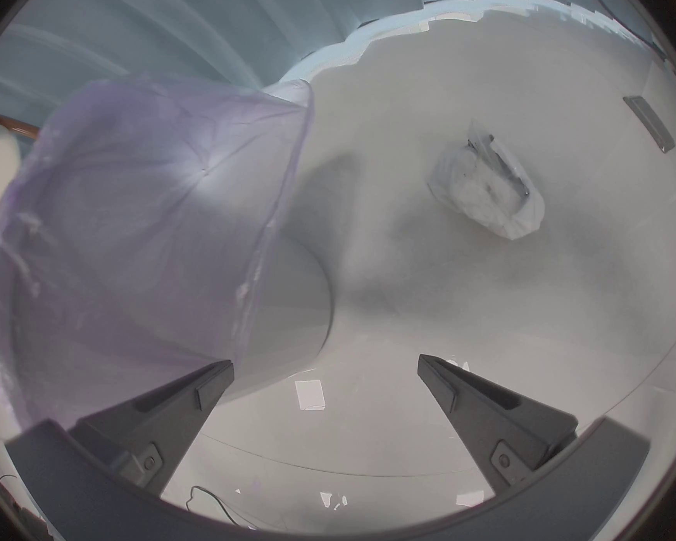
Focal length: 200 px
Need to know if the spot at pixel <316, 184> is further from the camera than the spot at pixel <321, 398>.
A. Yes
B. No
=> A.
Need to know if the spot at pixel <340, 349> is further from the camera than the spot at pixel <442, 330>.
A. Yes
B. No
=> A.
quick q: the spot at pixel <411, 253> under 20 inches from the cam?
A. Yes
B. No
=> A.
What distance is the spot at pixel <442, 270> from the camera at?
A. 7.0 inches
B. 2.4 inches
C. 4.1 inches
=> A.
